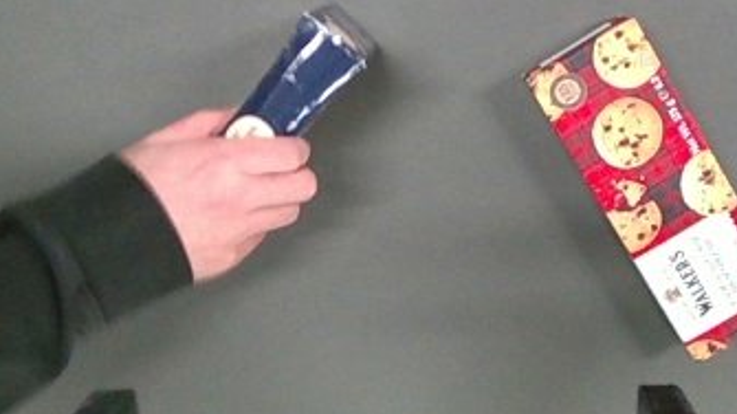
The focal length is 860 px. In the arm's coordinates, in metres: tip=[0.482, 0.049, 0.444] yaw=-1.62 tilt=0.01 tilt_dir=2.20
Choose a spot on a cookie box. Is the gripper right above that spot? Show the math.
Cookie box: at (654, 170)
Spot straight below the gripper: (427, 82)
Offset right in the picture ≈ 0.150 m
Offset up in the picture ≈ -0.056 m
Picture right, in the arm's axes = (cos(yaw), sin(yaw)) = (cos(-1.62), sin(-1.62)) = (-0.049, -0.999)
Picture up, in the arm's axes = (-sin(yaw), cos(yaw)) = (0.999, -0.049)
Move = offset right × picture right + offset up × picture up = 0.150 × (-0.049, -0.999) + (-0.056) × (0.999, -0.049) = (-0.063, -0.147) m
Goal = tip + move = (0.482, 0.049) + (-0.063, -0.147) = (0.419, -0.098) m
Distance to move = √((-0.063)² + (-0.147)²) = 0.160 m
Lined up (within 0.02 m)? 0.160 ≥ 0.02, so no
